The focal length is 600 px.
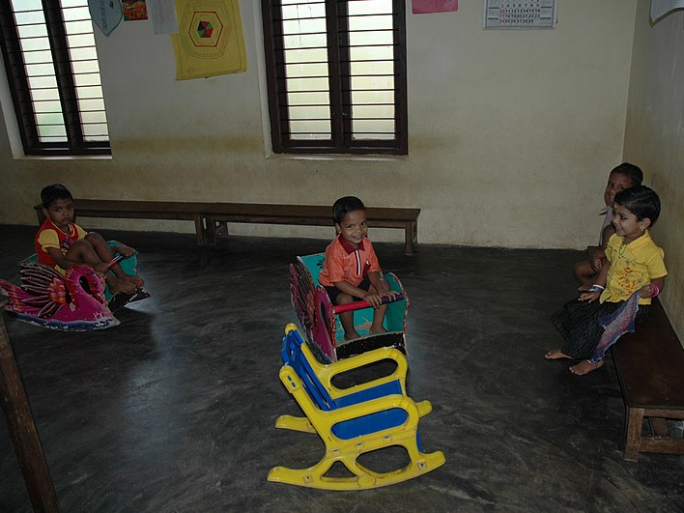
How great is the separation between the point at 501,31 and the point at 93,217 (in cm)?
491

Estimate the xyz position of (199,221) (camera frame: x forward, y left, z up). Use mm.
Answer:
(6234, 1473, 360)

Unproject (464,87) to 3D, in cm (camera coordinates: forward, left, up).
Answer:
(544, -111, 154)

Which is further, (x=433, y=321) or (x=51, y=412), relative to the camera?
(x=433, y=321)

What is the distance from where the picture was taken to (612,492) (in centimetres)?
263

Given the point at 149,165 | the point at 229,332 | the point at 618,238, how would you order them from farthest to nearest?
1. the point at 149,165
2. the point at 229,332
3. the point at 618,238

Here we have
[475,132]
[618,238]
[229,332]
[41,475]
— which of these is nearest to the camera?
[41,475]

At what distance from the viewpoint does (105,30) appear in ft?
20.6

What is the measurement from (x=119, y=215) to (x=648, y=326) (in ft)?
17.2

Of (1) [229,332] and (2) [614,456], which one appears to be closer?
(2) [614,456]

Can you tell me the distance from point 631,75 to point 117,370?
15.0ft

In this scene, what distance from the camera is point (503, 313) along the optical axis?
4.39 meters

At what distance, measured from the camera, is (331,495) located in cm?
273

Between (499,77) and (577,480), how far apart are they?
3.71m

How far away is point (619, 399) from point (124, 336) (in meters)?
3.30

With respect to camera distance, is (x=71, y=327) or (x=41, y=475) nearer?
(x=41, y=475)

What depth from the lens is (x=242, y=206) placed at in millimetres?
6340

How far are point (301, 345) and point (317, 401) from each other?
270 mm

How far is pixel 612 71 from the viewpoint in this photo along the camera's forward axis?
16.6ft

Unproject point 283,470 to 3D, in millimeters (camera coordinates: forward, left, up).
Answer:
(2830, 275, -1009)

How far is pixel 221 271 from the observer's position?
5.52 meters

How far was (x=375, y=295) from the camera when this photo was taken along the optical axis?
3.60 meters

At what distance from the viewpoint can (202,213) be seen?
20.4 ft
